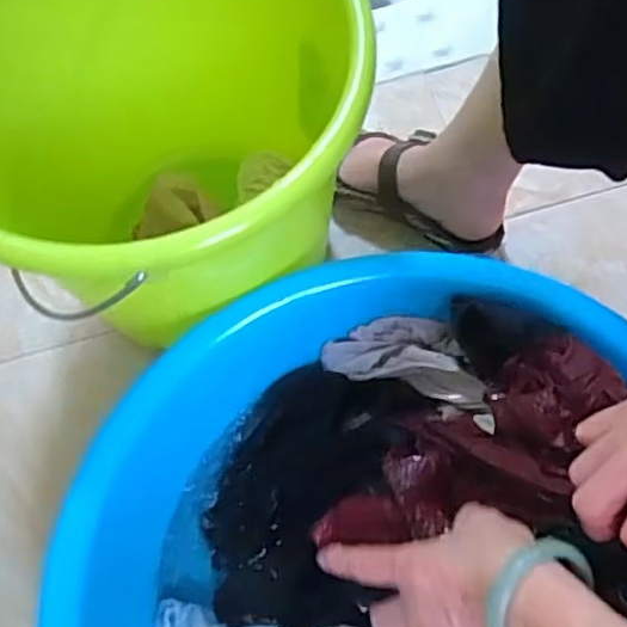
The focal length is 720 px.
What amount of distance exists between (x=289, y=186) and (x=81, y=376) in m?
0.352

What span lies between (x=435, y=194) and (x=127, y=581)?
0.427 metres

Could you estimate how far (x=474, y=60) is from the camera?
821mm

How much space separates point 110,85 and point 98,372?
10.39 inches

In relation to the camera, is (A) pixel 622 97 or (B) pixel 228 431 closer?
(A) pixel 622 97

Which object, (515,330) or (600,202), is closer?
(515,330)

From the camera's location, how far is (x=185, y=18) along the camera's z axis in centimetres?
61.4

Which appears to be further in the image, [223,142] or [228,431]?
[223,142]

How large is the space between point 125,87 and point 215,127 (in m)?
0.108

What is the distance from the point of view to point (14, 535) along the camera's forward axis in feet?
2.119

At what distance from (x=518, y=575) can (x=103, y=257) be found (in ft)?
0.938

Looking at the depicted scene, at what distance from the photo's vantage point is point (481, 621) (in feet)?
1.221

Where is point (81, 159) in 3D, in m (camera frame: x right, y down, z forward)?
(-0.223, -0.149, 0.706)

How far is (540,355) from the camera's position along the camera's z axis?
0.491 meters

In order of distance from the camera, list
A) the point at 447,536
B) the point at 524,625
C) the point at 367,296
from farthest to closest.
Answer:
the point at 367,296, the point at 447,536, the point at 524,625

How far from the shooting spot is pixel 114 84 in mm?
656

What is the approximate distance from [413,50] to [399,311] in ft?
1.313

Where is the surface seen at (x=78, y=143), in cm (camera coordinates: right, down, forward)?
(-22.1, -16.0, 69.0)

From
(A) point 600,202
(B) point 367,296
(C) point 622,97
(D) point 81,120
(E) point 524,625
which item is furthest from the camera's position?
(A) point 600,202

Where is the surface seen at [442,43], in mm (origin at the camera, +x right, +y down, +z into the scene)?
(153, -318, 838)

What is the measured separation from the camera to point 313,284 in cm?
55.1

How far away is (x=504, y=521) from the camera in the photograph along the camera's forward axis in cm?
40.3

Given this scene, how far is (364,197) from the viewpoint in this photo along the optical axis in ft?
2.385
